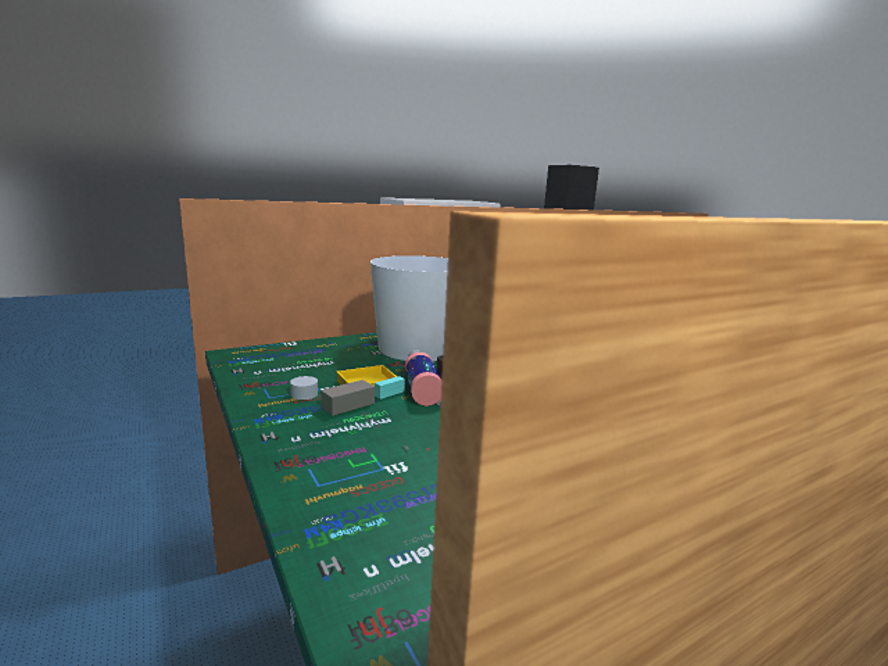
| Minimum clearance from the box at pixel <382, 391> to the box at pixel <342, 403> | 1.7 centimeters |
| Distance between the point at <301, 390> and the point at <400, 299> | 27.4 centimeters |
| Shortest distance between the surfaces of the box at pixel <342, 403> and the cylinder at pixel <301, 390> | 4.2 centimeters |
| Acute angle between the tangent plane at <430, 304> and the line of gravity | 6° |
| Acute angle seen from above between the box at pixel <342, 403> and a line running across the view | 41° |
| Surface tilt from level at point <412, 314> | 84° |
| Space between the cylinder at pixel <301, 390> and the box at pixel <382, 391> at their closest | 9.7 centimeters |
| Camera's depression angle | 17° |
